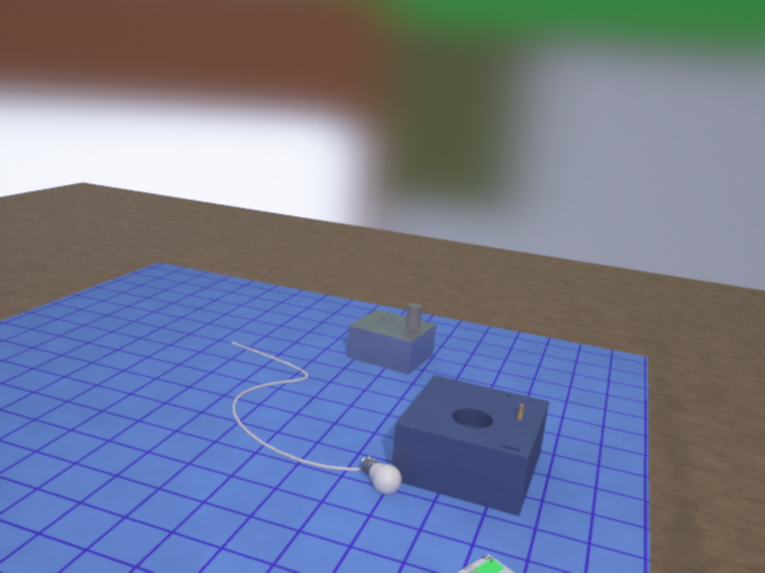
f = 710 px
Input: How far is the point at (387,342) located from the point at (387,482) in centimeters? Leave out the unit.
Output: 32
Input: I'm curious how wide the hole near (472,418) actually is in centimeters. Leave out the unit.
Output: 4
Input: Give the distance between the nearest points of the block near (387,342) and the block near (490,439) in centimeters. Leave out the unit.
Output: 14
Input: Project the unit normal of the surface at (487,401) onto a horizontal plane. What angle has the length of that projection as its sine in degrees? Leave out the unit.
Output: 0
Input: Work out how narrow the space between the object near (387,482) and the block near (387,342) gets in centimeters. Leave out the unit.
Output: 26
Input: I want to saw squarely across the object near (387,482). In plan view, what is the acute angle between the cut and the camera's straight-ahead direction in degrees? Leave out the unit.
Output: 53
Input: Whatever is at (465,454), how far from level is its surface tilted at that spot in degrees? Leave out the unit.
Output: 90
